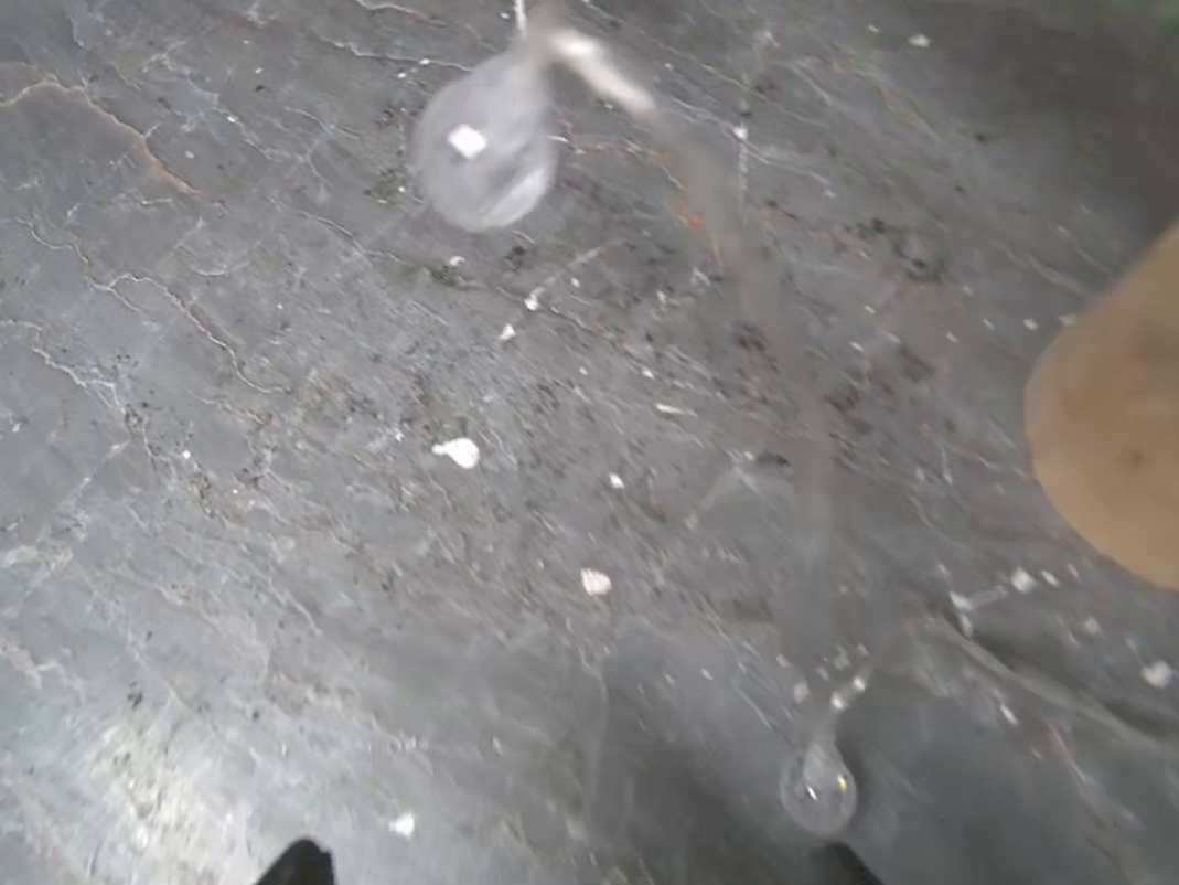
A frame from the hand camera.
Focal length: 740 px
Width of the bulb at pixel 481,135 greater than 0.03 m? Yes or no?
Yes.
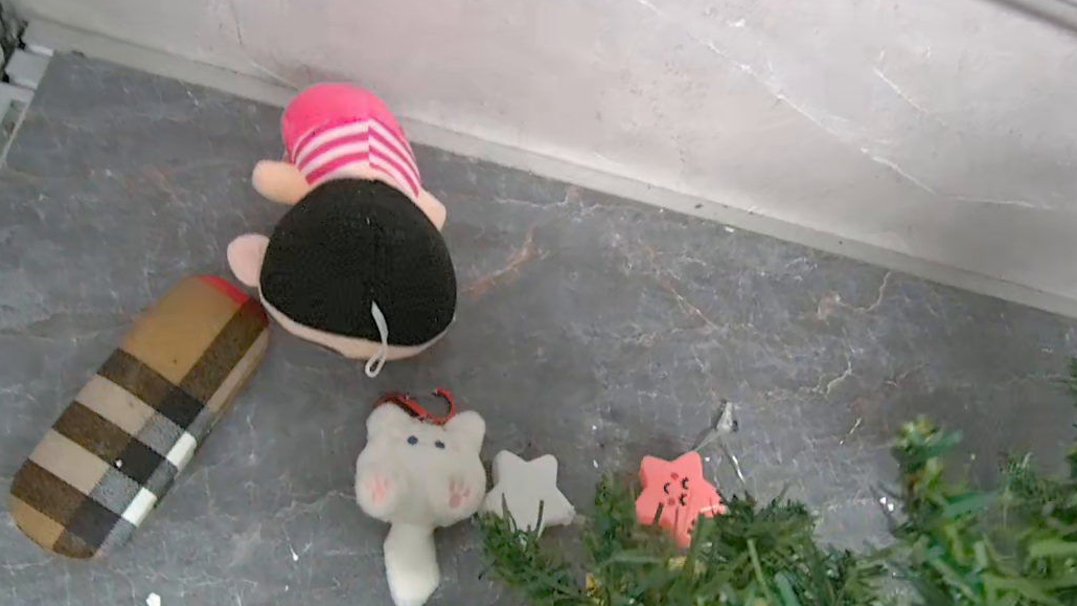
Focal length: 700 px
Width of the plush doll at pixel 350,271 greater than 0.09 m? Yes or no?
Yes.
